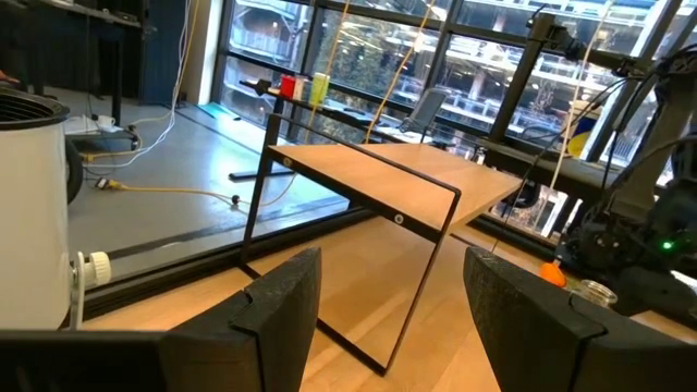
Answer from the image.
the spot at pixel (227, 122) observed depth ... 510 cm
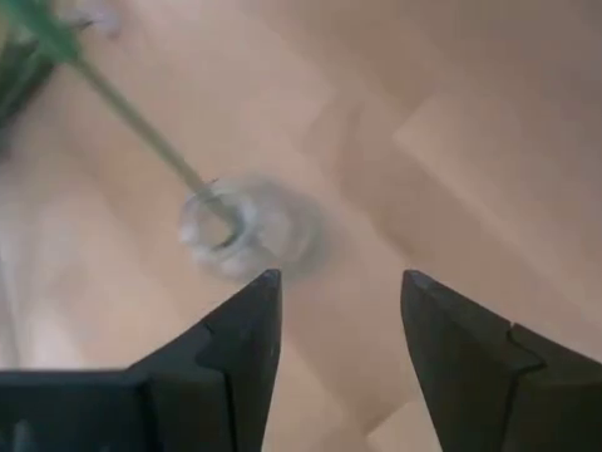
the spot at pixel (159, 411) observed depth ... 4 cm
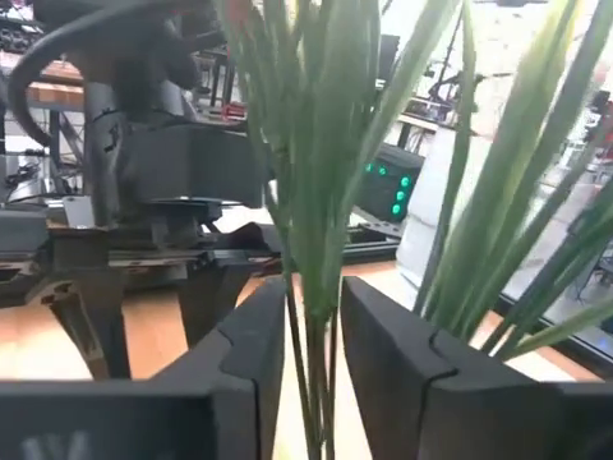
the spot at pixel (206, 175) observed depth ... 17 cm
